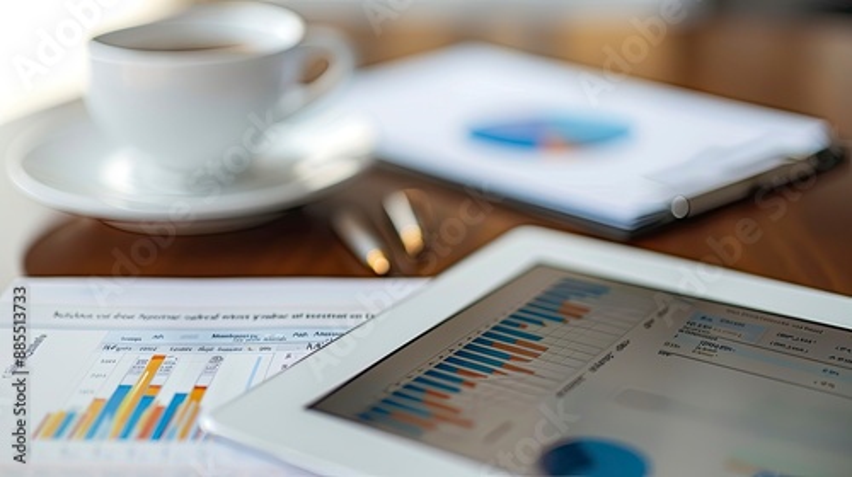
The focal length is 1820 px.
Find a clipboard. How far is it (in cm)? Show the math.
Position in the image: (581, 138)
Endpoints: (343, 104), (834, 166)
Size in pixels = √((834 − 343)² + (166 − 104)²) = 495 px
True size ≈ 21.4 cm
Distance = focal length × true size ÷ size in pixels = 1820 × 21.4 ÷ 495 = 78.7 cm
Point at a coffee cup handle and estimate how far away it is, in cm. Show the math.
Position in the image: (328, 77)
Endpoints: (285, 118), (341, 36)
Size in pixels = √((341 − 285)² + (118 − 36)²) = 99 px
True size ≈ 4.1 cm
Distance = focal length × true size ÷ size in pixels = 1820 × 4.1 ÷ 99 = 75.4 cm
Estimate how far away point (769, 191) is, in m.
0.74
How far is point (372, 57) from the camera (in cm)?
93.5
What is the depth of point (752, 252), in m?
0.69
